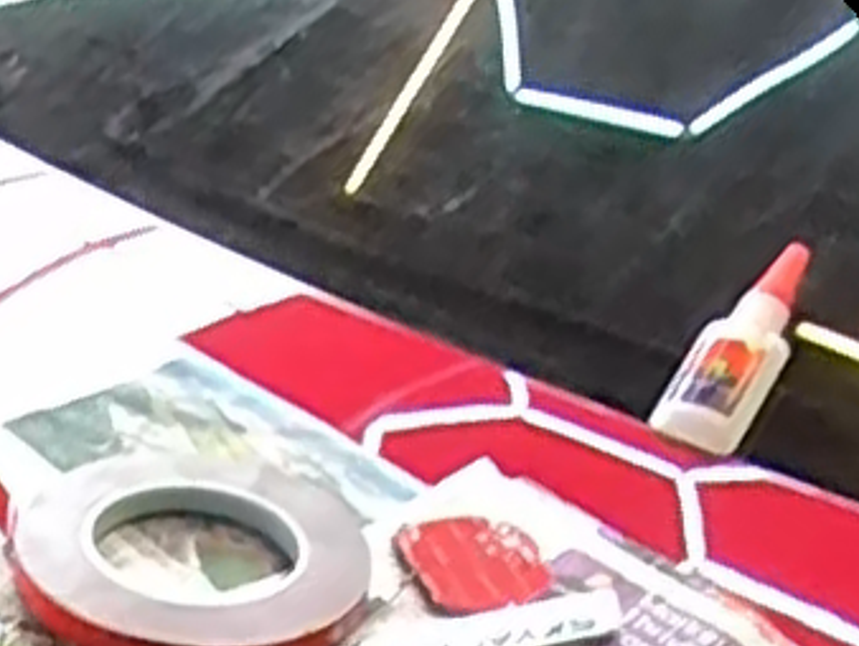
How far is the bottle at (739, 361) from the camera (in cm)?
68.2
